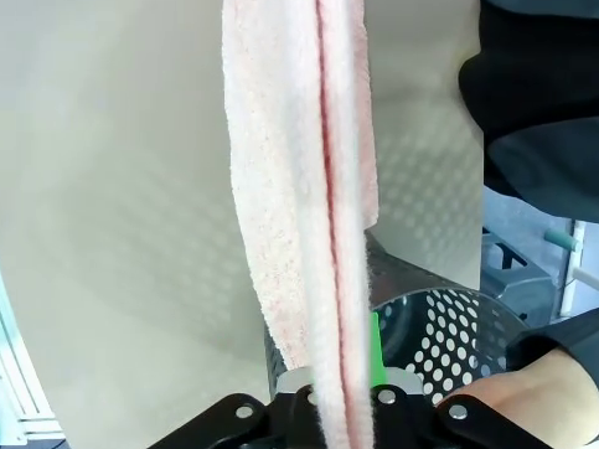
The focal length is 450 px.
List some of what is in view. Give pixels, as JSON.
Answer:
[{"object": "towel", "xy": [308, 159]}]

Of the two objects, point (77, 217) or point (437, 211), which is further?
point (437, 211)

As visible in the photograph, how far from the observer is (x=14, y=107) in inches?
15.41

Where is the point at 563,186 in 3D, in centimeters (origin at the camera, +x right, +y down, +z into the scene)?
(29.2, -4.2, 43.6)

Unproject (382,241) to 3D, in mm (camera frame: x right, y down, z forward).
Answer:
(98, 20, 525)

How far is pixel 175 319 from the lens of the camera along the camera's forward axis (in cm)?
49.4

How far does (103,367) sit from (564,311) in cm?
197.2

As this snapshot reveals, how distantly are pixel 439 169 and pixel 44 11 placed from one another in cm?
48.2

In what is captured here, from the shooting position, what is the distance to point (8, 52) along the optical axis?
37.4cm

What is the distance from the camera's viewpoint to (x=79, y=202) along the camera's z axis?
436 millimetres

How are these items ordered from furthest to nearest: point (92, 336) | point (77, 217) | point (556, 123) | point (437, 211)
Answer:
1. point (437, 211)
2. point (92, 336)
3. point (77, 217)
4. point (556, 123)

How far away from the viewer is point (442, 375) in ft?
1.604

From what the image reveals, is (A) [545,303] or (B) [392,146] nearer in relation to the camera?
(B) [392,146]

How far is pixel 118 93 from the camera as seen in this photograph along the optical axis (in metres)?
0.415

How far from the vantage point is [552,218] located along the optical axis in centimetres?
168.0

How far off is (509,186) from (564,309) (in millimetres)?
1626

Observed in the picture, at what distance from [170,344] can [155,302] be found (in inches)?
2.22

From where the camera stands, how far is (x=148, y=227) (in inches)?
18.08
